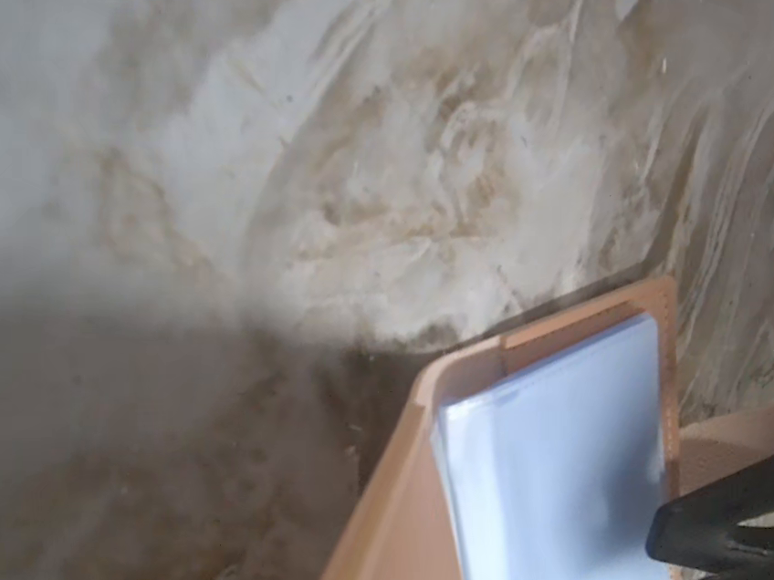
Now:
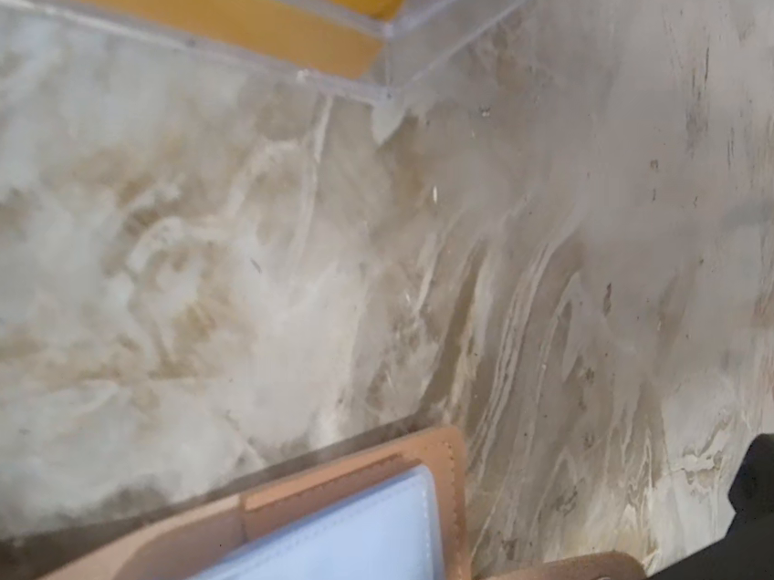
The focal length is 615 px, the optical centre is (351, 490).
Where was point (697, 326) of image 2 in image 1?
out of view
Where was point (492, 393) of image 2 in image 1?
[702, 261]
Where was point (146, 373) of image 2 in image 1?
[448, 232]
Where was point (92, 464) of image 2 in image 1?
[414, 304]
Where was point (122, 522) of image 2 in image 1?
[431, 350]
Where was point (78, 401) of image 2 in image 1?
[408, 254]
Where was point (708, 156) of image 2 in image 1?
out of view
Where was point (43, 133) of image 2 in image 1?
[393, 40]
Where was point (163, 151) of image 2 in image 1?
[465, 46]
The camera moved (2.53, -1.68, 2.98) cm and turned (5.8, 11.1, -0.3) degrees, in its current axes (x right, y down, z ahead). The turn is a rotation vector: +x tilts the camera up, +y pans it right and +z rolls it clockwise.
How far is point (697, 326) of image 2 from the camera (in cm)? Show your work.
Match in image 1: out of view, so can't triangulate
Depth ~ 27.6 cm
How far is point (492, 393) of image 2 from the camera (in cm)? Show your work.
Match in image 1: (702, 261)
Lens distortion: small, but non-square pixels can throw off triangulation
Depth ~ 15.7 cm
